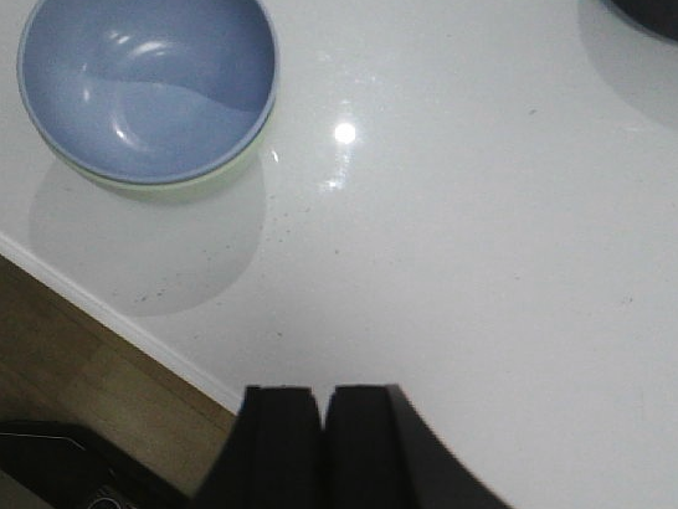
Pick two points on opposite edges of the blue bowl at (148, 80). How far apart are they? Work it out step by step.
True span ≈ 13.0 cm
Opposite edges: (19, 85), (275, 85)
Span in the image = 275 - 19 = 256 px
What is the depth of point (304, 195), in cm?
38.0
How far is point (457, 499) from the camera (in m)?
0.08
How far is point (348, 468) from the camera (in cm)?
9.0
